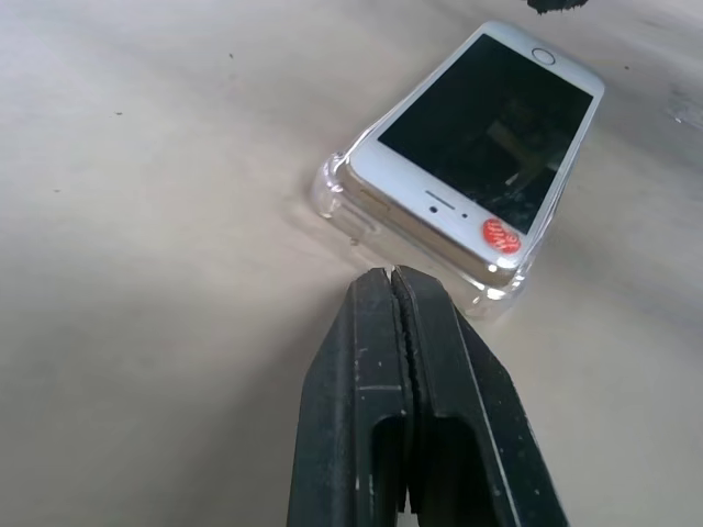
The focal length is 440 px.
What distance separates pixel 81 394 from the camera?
0.242 ft

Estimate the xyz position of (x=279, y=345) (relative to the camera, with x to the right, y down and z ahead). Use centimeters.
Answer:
(-1.5, 1.6, 8.8)

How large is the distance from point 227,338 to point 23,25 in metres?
0.118

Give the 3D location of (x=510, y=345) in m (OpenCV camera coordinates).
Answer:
(0.039, 0.020, 0.106)

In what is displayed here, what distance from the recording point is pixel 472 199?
0.122 meters

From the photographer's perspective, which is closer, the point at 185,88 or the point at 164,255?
the point at 164,255

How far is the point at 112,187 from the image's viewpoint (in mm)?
100

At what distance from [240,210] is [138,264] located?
0.089 feet

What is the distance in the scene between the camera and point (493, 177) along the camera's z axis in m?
0.129

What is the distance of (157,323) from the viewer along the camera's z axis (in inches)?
3.33

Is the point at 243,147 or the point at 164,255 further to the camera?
the point at 243,147

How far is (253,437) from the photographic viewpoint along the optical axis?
7.6cm

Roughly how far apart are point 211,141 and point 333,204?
0.124 ft

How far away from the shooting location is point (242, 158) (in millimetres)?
117

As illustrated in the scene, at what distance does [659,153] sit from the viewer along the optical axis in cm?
18.4

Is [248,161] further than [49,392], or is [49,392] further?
[248,161]
